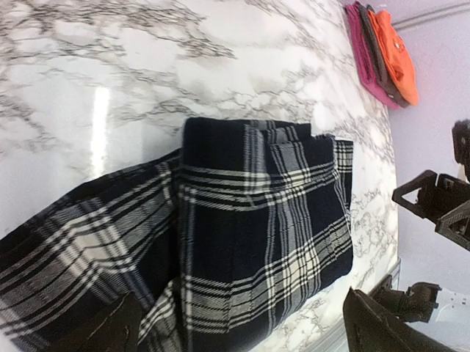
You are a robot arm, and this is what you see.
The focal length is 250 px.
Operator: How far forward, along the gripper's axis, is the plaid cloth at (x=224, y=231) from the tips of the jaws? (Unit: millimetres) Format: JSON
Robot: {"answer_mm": 51}
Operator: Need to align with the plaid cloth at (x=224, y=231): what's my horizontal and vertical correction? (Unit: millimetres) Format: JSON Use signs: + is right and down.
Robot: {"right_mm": -10, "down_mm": -4}
